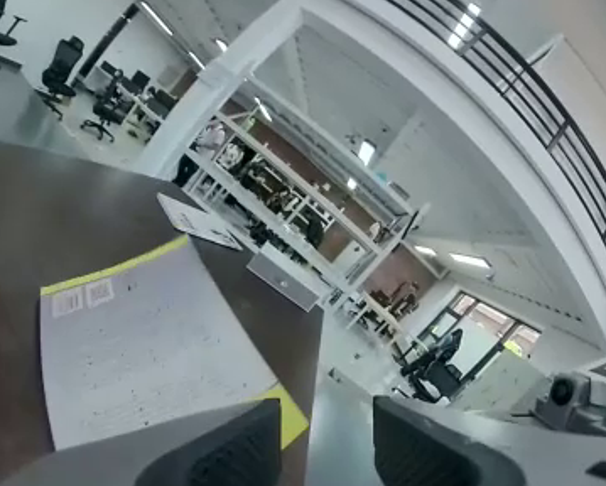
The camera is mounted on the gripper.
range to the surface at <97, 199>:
48.2 cm.
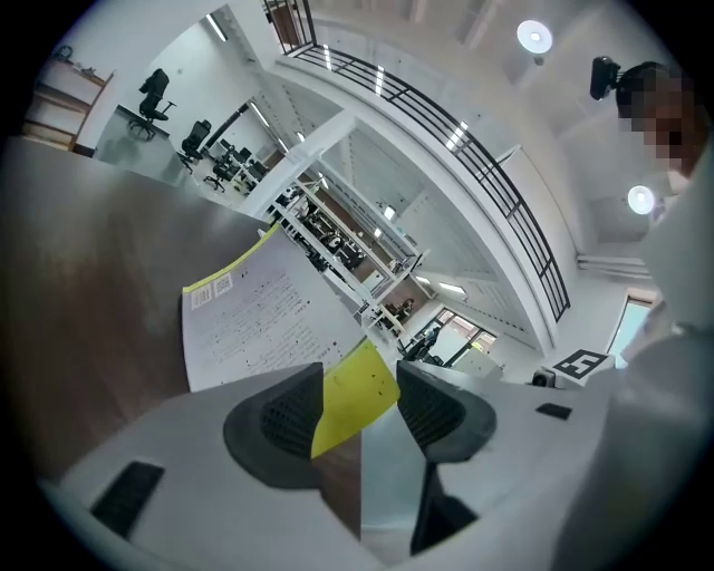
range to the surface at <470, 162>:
198.8 cm.
